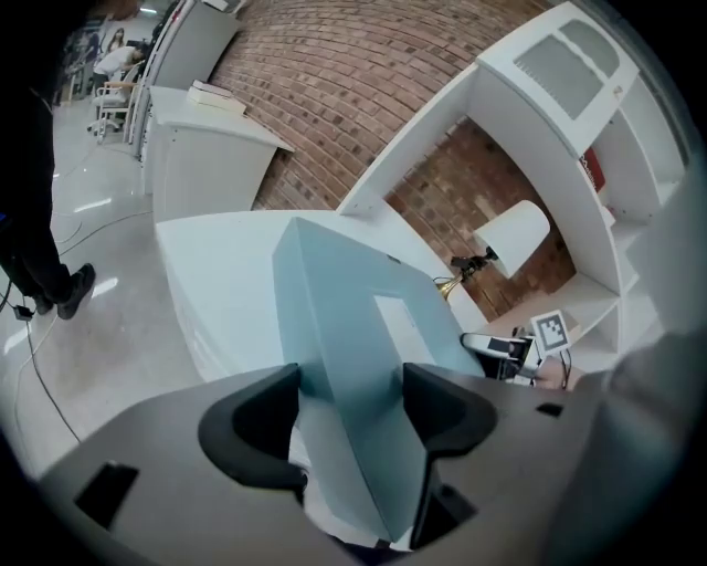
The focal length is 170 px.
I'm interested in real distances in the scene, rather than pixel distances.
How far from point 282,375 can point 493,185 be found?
76.3cm

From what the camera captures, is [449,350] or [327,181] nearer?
[449,350]

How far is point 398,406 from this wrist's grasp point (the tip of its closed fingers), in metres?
0.04

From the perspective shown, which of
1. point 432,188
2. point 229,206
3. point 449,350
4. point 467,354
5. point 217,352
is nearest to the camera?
point 217,352

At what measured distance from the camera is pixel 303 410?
0.10m

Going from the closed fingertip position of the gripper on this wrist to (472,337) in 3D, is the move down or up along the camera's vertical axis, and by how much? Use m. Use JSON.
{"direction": "down", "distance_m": 0.035}

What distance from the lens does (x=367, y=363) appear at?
3.76 inches

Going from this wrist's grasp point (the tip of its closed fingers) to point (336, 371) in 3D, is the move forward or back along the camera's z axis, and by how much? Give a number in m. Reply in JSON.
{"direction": "back", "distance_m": 0.021}

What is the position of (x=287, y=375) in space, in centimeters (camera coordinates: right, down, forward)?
(-3.3, 4.8, 7.6)

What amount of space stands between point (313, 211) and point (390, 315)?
0.903 feet

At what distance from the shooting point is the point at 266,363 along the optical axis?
116 millimetres

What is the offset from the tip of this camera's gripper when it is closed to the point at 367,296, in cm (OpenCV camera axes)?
(0.4, -4.1, 3.0)

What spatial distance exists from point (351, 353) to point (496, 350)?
251 mm

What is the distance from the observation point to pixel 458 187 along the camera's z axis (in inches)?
19.67

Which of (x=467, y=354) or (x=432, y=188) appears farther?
(x=432, y=188)

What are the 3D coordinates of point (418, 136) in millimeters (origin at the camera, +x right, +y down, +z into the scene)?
(158, -354, 312)

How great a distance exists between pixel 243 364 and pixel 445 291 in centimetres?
50.3

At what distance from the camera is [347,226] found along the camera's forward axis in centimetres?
39.2

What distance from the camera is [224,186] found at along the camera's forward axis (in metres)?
0.58

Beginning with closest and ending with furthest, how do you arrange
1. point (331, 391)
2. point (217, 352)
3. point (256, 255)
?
1. point (331, 391)
2. point (217, 352)
3. point (256, 255)

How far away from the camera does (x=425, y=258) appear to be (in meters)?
0.57

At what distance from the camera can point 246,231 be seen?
0.18 metres

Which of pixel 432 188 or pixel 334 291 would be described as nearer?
pixel 334 291

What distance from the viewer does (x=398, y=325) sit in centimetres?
14.5

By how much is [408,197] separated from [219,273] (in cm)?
65.4

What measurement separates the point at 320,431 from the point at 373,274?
14.2cm

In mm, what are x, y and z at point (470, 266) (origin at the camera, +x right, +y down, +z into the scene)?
(331, -44, 415)
